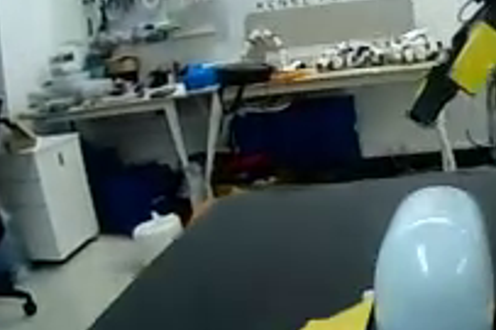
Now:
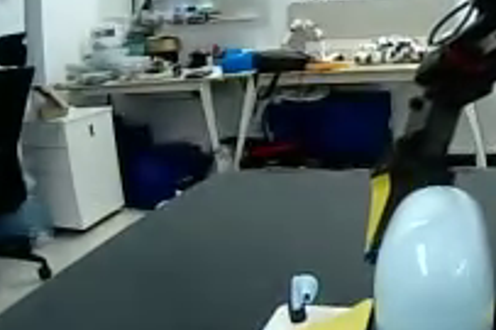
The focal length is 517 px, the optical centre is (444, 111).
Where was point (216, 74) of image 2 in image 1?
[179, 92]
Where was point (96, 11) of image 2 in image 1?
[52, 35]
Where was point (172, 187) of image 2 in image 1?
[147, 209]
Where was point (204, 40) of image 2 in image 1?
[163, 58]
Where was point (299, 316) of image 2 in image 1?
hidden
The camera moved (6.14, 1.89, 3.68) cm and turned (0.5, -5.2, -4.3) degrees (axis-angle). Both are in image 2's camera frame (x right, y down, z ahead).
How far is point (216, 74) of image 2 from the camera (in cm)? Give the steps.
Match in image 1: (179, 92)
Lens distortion: too large to triangulate
Depth by eye ≈ 265.9 cm
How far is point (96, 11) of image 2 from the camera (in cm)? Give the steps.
Match in image 1: (52, 35)
Lens distortion: too large to triangulate
Depth by eye ≈ 316.0 cm
